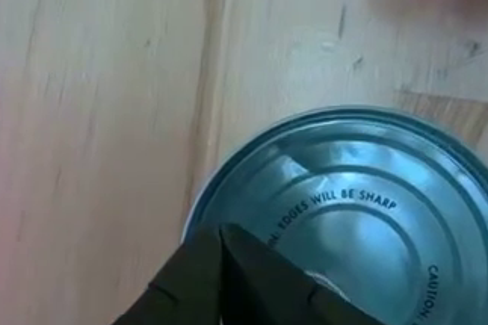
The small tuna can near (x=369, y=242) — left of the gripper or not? no
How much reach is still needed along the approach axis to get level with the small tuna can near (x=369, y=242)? 1.0 cm
